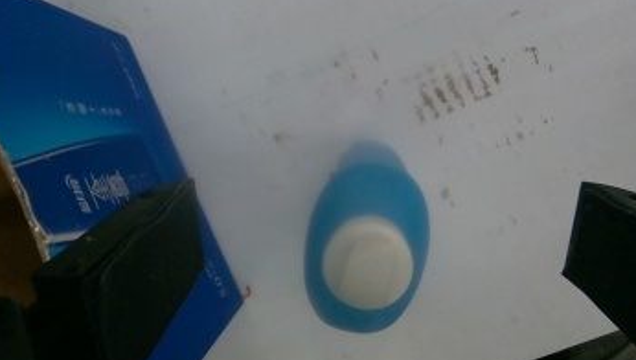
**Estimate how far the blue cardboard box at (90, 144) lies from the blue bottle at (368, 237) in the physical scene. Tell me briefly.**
Close to 18.3 cm.

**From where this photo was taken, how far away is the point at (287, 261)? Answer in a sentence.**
It's roughly 34.5 cm from the lens.

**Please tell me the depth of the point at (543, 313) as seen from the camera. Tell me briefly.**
Looks like 32.8 cm.

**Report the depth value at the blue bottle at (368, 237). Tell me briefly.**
About 14.4 cm from the camera.

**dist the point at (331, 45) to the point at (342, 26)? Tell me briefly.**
roughly 1.7 cm

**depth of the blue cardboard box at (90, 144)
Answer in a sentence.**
The camera is 24.0 cm from the blue cardboard box at (90, 144).

